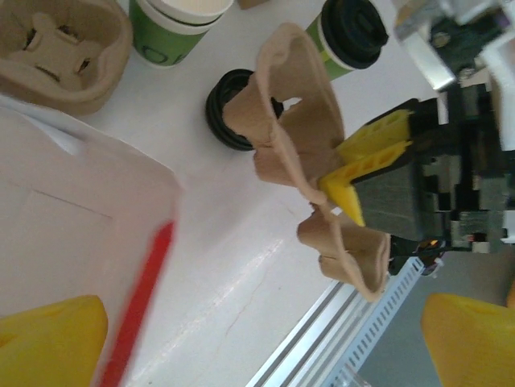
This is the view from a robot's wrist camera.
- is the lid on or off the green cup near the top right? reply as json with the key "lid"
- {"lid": "on"}
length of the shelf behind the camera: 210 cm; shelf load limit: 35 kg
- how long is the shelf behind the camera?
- it's 210 cm long
- Measure how far the takeout coffee seen at (354, 34) is from the gripper's fingertips.
- 0.341 meters
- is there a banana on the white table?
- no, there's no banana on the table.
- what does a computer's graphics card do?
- it handles the work of drawing images and video for the screen.
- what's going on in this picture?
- a robot gripper with yellow fingertips is holding a brown molded cardboard drink carrier over a white table with cups, a black lid and a white bin with a red edge.
